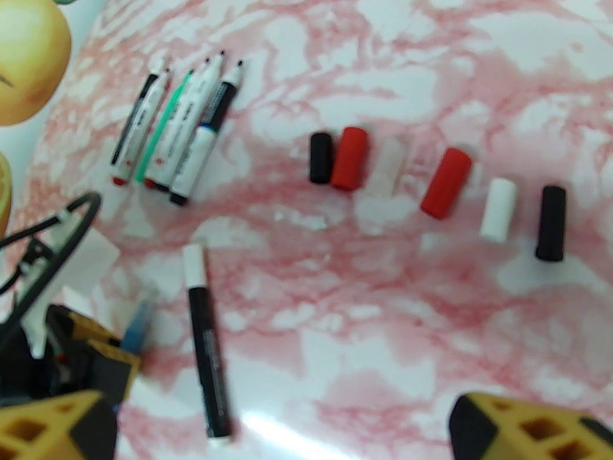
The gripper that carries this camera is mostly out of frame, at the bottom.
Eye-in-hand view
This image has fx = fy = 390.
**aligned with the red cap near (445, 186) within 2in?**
no

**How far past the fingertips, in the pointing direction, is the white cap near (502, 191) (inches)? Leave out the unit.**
4.2

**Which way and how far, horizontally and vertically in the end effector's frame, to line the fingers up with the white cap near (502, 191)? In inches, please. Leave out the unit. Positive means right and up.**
4.3, 1.0

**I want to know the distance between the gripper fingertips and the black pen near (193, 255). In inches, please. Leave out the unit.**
7.8

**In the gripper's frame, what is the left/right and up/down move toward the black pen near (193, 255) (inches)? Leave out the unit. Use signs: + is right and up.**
-2.6, -2.1

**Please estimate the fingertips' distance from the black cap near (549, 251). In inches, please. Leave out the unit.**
5.9

